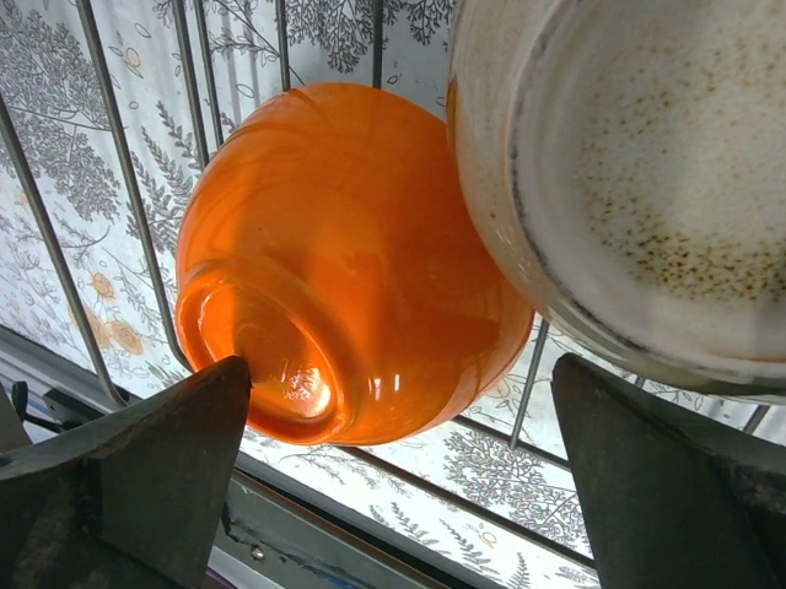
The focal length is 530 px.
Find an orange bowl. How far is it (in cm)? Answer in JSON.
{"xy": [343, 285], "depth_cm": 12.3}
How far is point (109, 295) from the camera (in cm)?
32.9
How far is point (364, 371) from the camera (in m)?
0.127
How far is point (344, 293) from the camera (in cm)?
12.3
